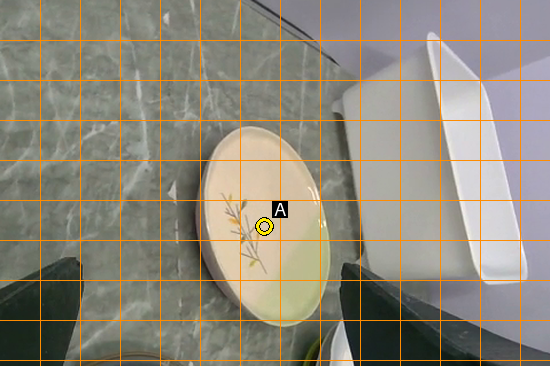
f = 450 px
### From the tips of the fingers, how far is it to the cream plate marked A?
Right now, the cream plate marked A is 31.7 cm from the gripper tips.

